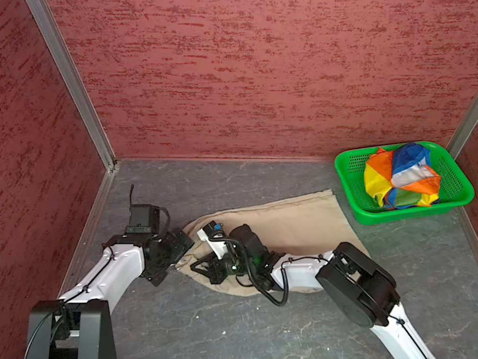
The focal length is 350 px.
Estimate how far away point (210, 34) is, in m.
0.918
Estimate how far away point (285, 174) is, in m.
1.207
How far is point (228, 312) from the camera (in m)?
0.897
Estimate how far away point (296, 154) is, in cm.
126.3
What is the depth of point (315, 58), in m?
0.968
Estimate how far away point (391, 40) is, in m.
0.933
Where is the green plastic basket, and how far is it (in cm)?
(413, 181), 98.2 cm
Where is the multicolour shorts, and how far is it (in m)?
(404, 176), 1.015 m
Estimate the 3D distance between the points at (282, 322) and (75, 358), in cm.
53.4
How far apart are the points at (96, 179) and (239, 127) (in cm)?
52.2
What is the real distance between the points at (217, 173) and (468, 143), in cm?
84.2
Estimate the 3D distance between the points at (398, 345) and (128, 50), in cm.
95.7
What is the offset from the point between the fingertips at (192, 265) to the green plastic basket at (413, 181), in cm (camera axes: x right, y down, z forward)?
60.8, -22.4, 4.3
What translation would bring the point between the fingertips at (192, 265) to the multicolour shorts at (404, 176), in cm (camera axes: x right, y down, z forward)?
59.9, -24.0, 7.7
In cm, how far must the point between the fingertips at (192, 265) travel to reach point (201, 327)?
16.0
